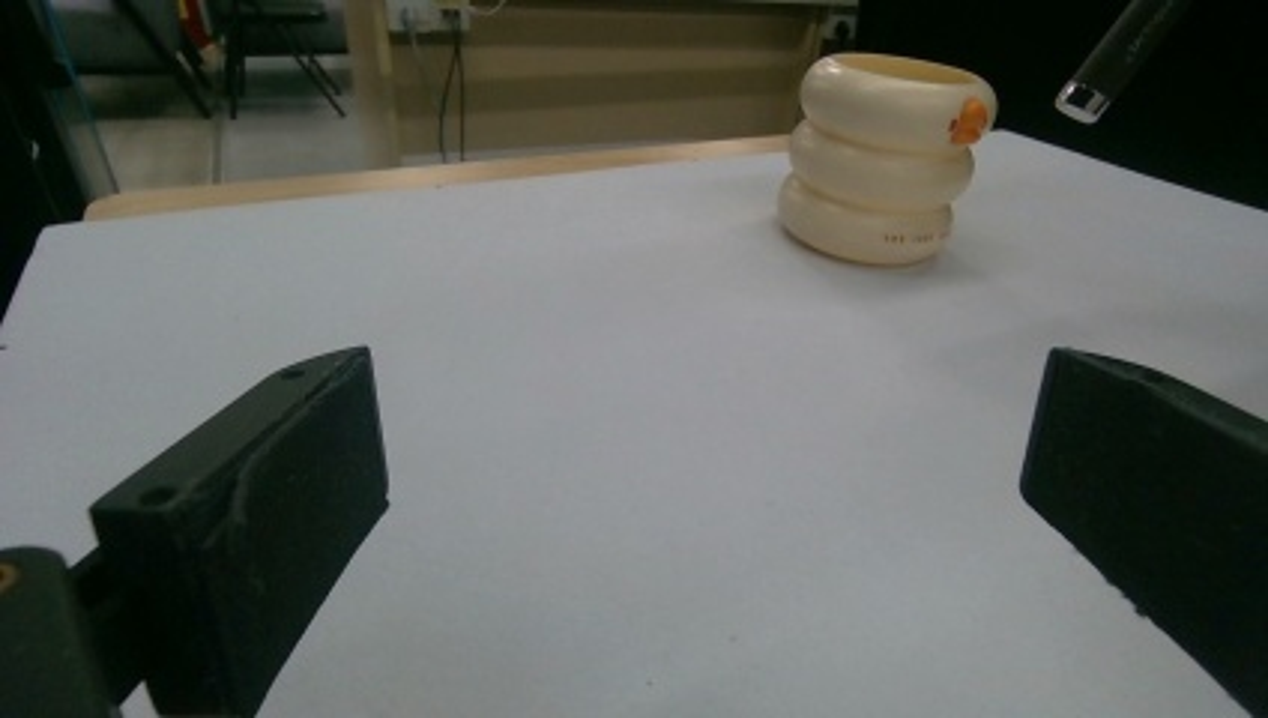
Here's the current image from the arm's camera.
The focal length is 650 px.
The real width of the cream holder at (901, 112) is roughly 9.7 centimeters.
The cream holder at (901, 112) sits 32.1 centimeters from the camera.
